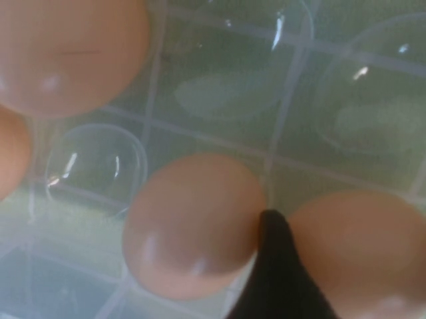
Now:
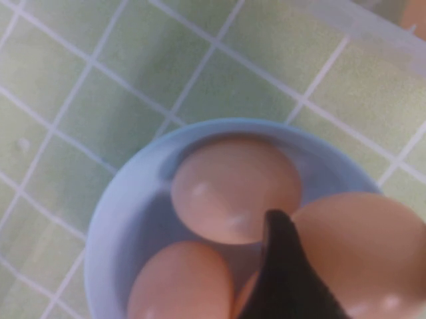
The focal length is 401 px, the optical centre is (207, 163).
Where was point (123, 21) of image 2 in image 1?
out of view
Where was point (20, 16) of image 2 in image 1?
out of view
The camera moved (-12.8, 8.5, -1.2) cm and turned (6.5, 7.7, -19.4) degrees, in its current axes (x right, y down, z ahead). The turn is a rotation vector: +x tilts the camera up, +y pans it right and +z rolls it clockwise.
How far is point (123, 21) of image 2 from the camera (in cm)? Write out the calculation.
Match in image 1: out of view, so can't triangulate
Depth by eye ≈ 19.7 cm
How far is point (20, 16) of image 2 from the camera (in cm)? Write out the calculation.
Match in image 1: out of view, so can't triangulate
Depth by eye ≈ 21.0 cm
